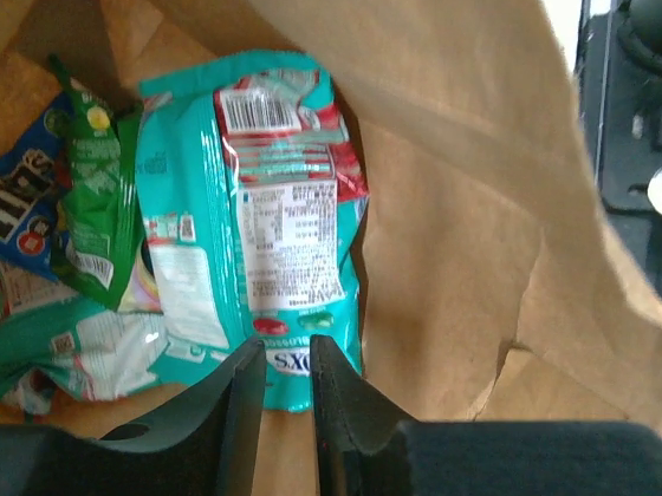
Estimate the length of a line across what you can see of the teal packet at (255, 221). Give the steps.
True span ~ 17.2 cm
Endpoints: (237, 54), (276, 407)
Span in the image = sqrt((276 - 237)**2 + (407 - 54)**2) = 355 px
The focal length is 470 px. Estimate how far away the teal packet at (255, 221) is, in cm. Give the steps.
Depth = focal length * true span / span in the image = 470 * 17.2 / 355 = 22.8 cm
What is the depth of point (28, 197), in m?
0.26
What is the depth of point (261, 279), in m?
0.23
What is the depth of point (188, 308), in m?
0.25
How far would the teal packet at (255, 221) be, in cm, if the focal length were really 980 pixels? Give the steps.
Depth = focal length * true span / span in the image = 980 * 17.2 / 355 = 47.5 cm
